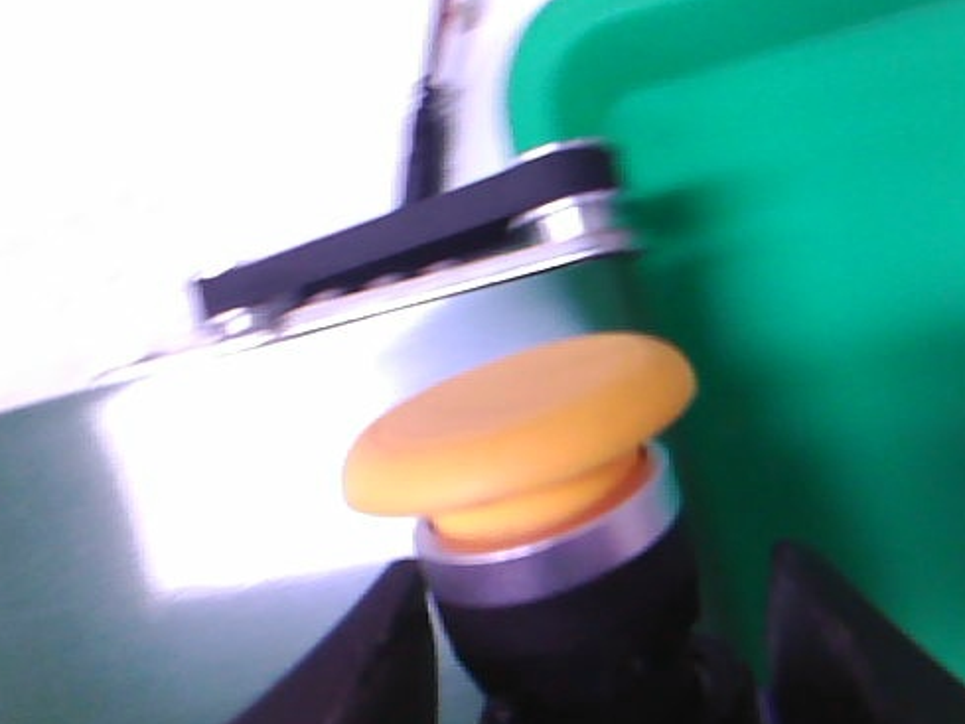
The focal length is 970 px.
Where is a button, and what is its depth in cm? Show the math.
Position in the image: (521, 431)
Edges: (362, 510), (693, 381)
Apparent span = √((693 − 362)² + (510 − 381)²) = 355 px
Real span ≈ 4.0 cm
Distance = focal length × real span ÷ apparent span = 970 × 4.0 ÷ 355 = 10.9 cm
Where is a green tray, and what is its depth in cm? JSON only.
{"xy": [958, 271], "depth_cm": 26.5}
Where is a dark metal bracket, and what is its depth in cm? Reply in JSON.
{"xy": [401, 251], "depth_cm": 22.6}
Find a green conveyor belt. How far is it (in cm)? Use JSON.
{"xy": [85, 642], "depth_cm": 22.2}
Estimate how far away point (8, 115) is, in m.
0.314
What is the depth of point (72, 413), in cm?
22.6
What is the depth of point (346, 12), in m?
0.300
